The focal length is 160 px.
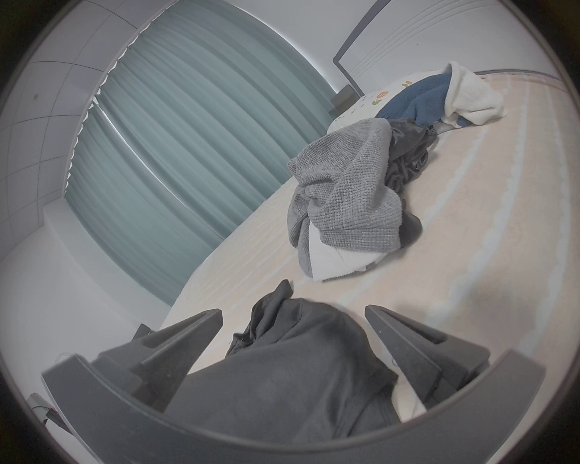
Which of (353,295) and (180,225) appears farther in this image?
(180,225)

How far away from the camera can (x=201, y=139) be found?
1092 millimetres

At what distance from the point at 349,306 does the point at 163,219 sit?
184.3 centimetres

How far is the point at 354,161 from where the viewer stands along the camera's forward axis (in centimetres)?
14.3

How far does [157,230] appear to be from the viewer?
140.0 centimetres

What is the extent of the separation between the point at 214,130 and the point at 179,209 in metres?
0.817

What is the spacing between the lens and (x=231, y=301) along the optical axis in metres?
0.345

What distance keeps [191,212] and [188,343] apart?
161.8 cm

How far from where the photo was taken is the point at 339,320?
13.0 centimetres

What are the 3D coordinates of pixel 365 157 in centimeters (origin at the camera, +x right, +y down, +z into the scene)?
(7.7, -7.5, 14.0)

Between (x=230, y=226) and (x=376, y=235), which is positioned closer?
(x=376, y=235)

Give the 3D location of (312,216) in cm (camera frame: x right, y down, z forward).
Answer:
(2.5, -1.6, 16.9)

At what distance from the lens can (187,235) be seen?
147.1cm

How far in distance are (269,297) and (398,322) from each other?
20.0 cm

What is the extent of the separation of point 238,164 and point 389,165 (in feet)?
4.200

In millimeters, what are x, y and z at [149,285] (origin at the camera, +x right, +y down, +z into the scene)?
(-1982, 758, 1684)

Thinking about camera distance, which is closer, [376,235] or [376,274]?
[376,235]

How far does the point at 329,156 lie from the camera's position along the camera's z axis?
19.3cm

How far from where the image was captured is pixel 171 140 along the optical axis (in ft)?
3.435

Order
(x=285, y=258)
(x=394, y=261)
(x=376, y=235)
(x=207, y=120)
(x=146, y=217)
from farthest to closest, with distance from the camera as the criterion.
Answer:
1. (x=146, y=217)
2. (x=207, y=120)
3. (x=285, y=258)
4. (x=394, y=261)
5. (x=376, y=235)

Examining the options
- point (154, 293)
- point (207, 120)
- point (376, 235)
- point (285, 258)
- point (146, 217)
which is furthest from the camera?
point (154, 293)

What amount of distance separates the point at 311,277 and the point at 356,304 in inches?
3.01

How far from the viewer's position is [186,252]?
155.3cm
